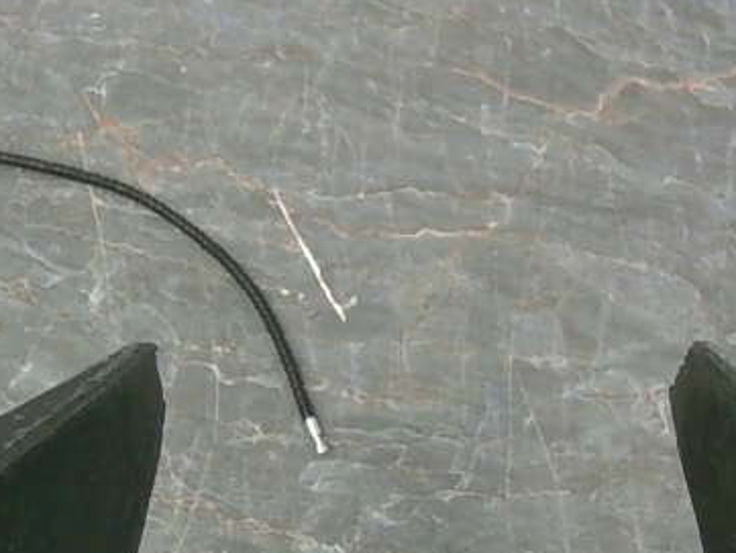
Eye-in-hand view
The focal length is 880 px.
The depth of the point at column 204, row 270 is 37.9 cm.
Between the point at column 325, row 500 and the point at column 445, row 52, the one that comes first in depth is the point at column 325, row 500.
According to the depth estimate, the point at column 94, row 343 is 35.9 cm from the camera.
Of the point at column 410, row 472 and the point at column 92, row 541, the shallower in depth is the point at column 92, row 541.
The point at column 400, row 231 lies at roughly 40.2 cm from the camera.
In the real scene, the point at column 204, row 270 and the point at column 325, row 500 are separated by 10.9 cm, point to point.
